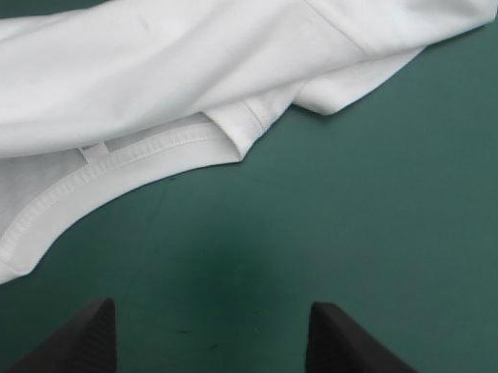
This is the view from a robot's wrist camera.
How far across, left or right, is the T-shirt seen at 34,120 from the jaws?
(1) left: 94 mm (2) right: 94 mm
(1)

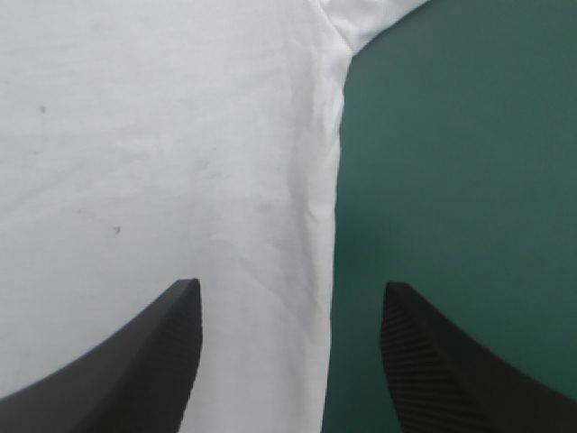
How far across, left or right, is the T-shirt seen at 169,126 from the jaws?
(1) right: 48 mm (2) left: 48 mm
(2)

